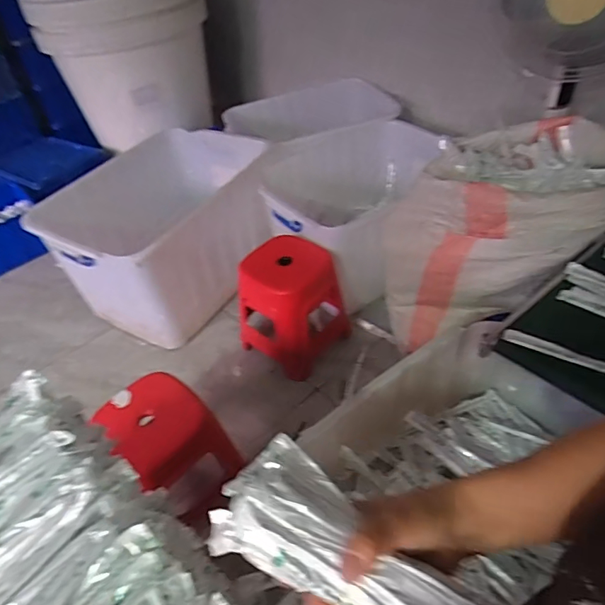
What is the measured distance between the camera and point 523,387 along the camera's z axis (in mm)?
1133

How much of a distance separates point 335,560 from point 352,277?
4.202 ft

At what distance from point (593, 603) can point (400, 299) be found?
4.013 feet

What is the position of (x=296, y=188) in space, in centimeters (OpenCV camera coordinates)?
(-2.2, -42.1, 173.0)

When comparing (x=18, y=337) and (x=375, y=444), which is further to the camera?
(x=18, y=337)

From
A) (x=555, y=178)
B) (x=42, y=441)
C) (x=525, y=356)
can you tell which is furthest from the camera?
(x=555, y=178)

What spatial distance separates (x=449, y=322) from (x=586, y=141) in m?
0.56

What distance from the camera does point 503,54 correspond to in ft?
3.97

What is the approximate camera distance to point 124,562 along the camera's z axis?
43.3 centimetres

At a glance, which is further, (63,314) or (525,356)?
(63,314)

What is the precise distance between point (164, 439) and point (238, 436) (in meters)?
0.31

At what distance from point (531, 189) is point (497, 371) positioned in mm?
430

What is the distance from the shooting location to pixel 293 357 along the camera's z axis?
147.5 centimetres

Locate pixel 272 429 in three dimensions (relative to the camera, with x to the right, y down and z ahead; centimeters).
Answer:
(-9.0, 37.2, 136.0)

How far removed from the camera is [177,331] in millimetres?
1583

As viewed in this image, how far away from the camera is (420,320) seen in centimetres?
142.1

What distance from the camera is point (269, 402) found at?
4.736 feet

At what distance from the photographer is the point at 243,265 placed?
137.0 cm

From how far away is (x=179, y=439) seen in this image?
1.07m

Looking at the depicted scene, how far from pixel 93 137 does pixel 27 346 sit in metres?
1.26

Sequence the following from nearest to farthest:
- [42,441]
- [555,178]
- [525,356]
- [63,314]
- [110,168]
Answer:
[42,441] → [525,356] → [555,178] → [110,168] → [63,314]

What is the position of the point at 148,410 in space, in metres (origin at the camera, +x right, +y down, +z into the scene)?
(-0.368, 0.259, 1.107)

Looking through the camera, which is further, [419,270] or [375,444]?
[419,270]
